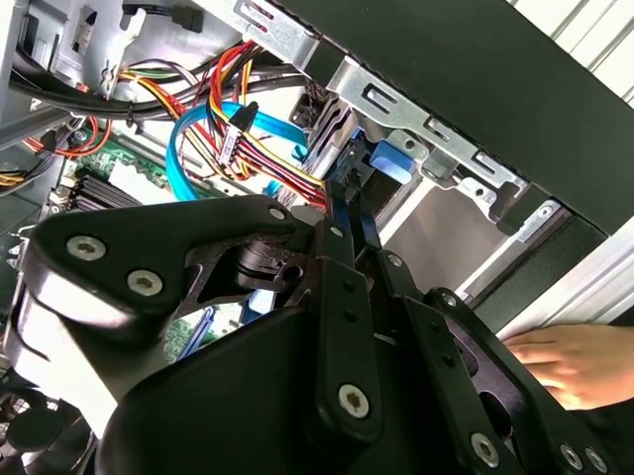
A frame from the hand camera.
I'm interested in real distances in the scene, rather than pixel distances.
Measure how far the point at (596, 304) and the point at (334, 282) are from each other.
The distance separating the point at (596, 304) and the point at (334, 282) is roughly 16.1 inches.
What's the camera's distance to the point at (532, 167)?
The z-distance from the camera to the point at (532, 167) is 5.5 inches.
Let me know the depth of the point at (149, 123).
The camera's distance to the point at (149, 123) comes out to 11.8 inches.
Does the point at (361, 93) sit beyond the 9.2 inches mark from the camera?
Nope
